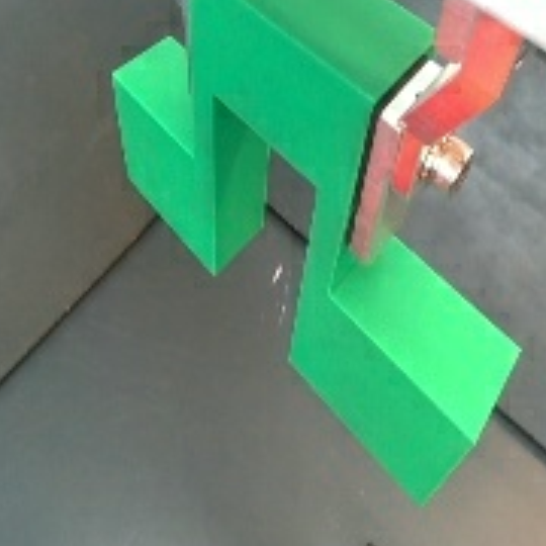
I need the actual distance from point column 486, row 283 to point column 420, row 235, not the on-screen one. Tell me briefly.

Roughly 2.4in in a straight line.

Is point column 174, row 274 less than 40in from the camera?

yes

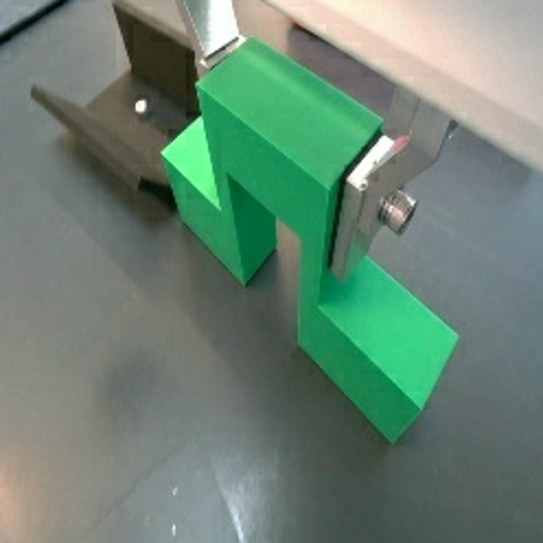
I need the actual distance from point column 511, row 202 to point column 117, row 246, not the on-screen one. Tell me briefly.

Roughly 10.2in in a straight line.

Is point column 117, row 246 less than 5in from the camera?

no

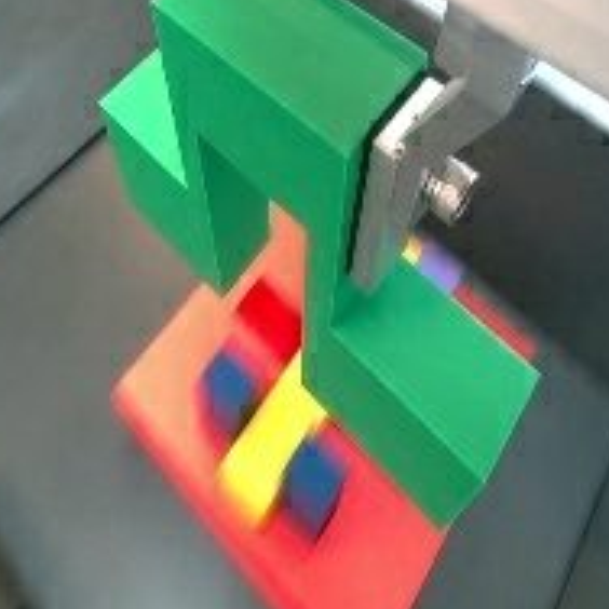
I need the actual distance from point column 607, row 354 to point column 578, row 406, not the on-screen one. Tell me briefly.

Roughly 1.6in in a straight line.

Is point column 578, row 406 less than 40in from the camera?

yes

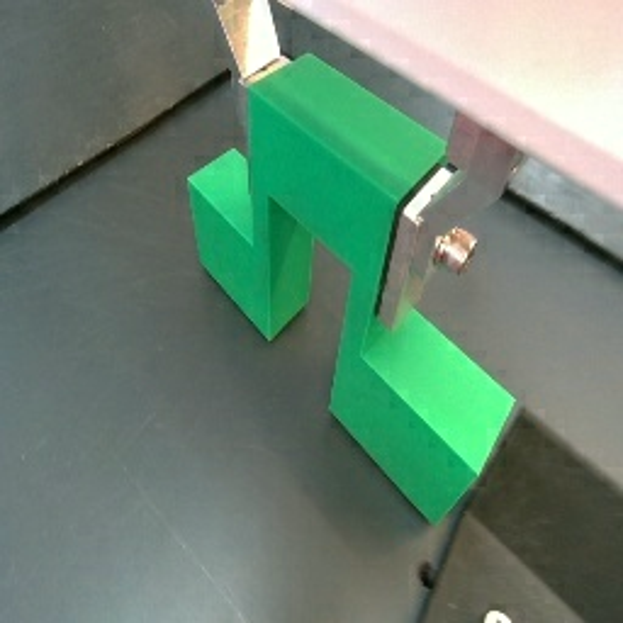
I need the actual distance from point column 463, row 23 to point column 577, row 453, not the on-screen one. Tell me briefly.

Roughly 5.4in in a straight line.

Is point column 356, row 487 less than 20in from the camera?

yes

